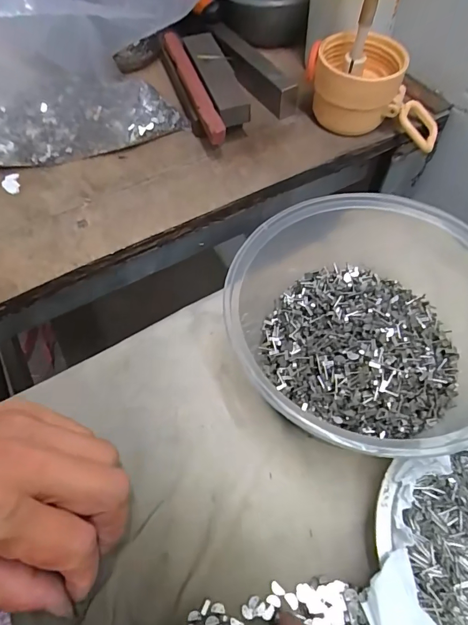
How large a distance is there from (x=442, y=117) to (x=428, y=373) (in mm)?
234

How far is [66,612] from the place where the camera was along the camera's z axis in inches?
7.18

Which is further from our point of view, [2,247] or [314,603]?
[2,247]

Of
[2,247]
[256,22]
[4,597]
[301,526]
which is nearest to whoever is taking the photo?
[4,597]

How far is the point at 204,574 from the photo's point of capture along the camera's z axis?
0.643 feet

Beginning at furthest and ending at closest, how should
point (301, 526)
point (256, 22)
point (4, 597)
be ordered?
1. point (256, 22)
2. point (301, 526)
3. point (4, 597)

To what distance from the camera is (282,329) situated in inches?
9.55

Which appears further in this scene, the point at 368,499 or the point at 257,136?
the point at 257,136

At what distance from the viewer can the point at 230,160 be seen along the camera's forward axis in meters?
0.314

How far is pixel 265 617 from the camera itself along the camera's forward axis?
188mm

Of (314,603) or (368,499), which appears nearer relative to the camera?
(314,603)

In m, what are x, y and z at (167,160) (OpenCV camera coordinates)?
(-0.051, -0.117, 0.316)

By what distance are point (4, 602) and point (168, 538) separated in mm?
72

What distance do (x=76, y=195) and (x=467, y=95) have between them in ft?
1.026

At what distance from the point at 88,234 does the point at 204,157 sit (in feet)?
0.352

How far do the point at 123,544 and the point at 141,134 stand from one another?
0.277 meters

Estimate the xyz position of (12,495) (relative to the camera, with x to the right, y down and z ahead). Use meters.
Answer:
(-0.084, 0.069, 0.156)

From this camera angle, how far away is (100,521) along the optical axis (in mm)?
179

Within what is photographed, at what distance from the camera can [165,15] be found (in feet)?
0.811

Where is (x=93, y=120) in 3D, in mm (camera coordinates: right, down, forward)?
(-109, -148, 318)

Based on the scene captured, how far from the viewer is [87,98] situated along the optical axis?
32.9cm

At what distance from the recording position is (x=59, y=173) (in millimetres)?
311

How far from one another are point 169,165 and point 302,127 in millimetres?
113
